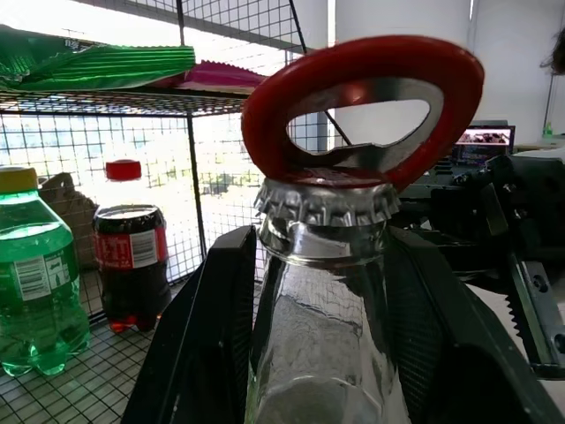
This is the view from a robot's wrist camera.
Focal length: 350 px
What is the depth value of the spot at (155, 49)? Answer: Approx. 6.1 inches.
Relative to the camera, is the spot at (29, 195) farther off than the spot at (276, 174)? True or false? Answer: True.
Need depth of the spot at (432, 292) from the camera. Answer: Approx. 2.6 inches.
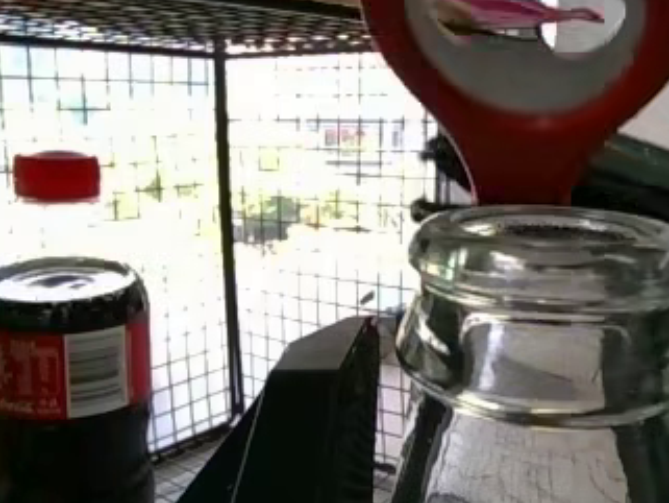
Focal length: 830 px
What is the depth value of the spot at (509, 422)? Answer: Approx. 3.0 inches.
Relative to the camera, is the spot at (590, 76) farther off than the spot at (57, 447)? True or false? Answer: False.
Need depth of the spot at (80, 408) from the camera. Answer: Approx. 11.9 inches.
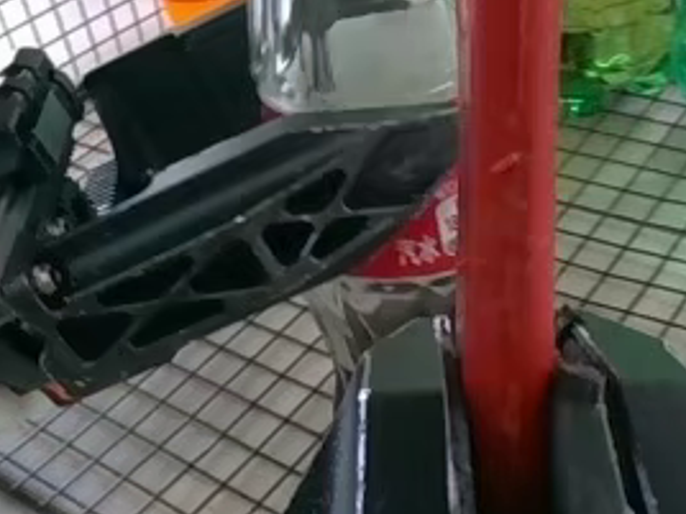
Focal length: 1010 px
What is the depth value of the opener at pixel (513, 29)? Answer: Approx. 2.8 inches.
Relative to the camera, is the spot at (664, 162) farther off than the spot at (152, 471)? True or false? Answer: True.
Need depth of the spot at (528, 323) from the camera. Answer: Approx. 2.9 inches.
